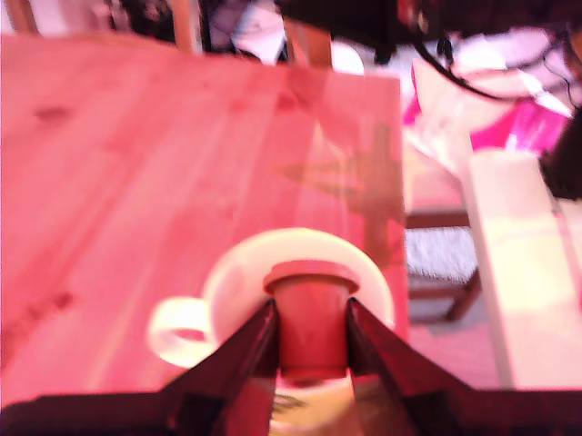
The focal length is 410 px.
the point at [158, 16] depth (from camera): 1168 mm
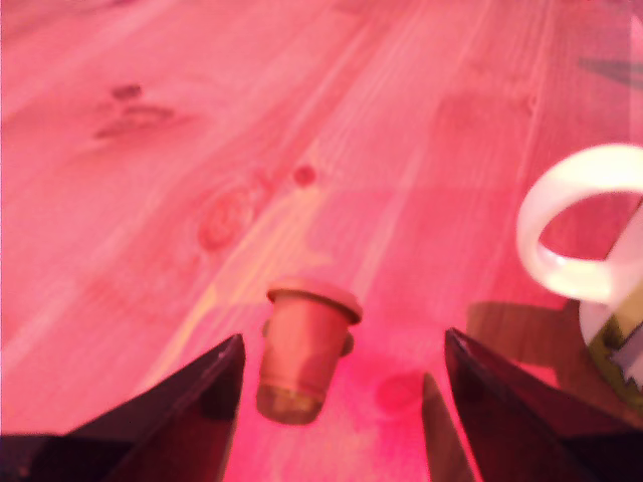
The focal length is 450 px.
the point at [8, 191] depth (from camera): 189 mm
